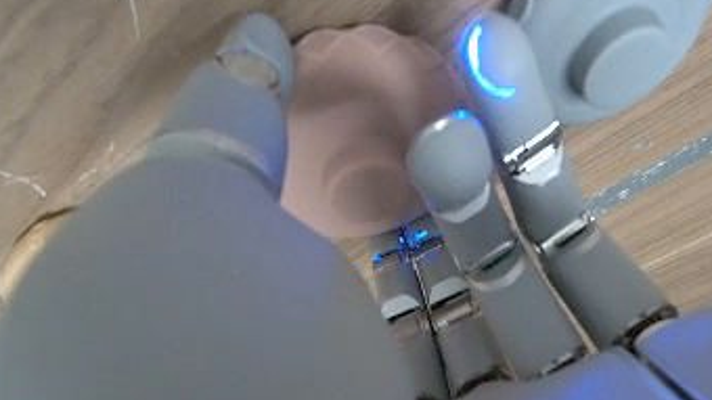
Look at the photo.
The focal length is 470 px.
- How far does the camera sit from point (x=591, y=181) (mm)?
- 163 mm
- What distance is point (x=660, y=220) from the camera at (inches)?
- 7.2 in
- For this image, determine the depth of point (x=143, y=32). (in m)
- 0.116 m
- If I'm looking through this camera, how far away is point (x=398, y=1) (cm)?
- 11.4 cm
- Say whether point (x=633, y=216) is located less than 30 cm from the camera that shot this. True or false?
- True
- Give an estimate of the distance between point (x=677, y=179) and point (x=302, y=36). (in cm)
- 14.8 cm
